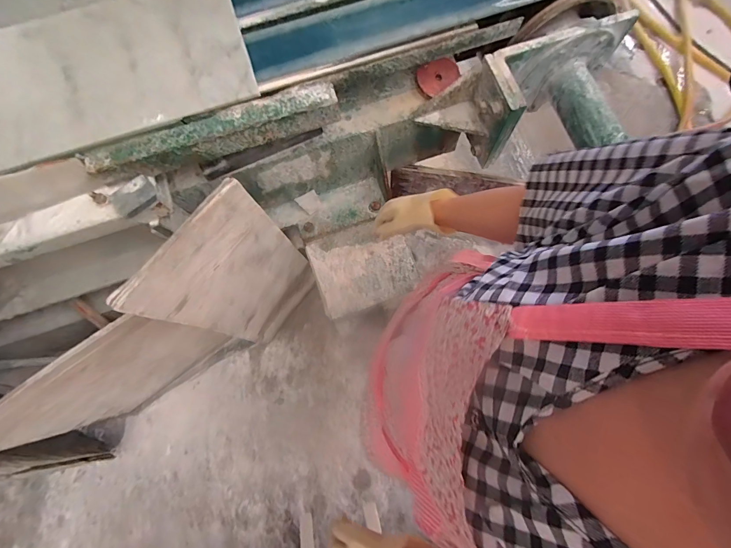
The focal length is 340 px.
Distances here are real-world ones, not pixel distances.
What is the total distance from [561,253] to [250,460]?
1338 millimetres

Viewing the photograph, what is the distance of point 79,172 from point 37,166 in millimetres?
57

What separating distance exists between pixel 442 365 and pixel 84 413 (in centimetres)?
114.9

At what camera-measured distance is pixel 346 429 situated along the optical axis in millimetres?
1197

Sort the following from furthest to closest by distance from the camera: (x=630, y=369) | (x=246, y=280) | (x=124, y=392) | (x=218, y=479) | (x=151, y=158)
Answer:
(x=218, y=479) > (x=124, y=392) > (x=246, y=280) > (x=151, y=158) > (x=630, y=369)

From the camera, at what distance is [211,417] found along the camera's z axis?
126.2 centimetres

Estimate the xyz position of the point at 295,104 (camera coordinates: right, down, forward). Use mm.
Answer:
(-124, -305, 621)

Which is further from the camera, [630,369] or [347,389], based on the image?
[347,389]

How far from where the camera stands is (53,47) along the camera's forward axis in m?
0.664

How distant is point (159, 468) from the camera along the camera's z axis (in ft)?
4.046

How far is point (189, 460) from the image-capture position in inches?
48.61

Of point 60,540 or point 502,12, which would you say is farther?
point 60,540

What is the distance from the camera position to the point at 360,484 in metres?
1.157

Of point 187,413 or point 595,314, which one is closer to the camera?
point 595,314

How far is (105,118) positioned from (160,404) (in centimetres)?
103.6

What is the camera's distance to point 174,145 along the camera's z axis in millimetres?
613

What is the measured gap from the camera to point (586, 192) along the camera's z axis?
0.883 feet

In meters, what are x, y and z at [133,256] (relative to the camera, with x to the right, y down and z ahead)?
(-0.631, -0.049, 0.965)

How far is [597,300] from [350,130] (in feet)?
2.285

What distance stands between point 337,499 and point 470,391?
3.870ft

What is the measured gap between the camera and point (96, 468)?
1.253 metres

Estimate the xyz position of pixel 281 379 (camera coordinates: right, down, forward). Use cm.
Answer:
(-29.5, 37.8, 124.0)

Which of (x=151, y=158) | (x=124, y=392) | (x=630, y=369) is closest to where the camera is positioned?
(x=630, y=369)
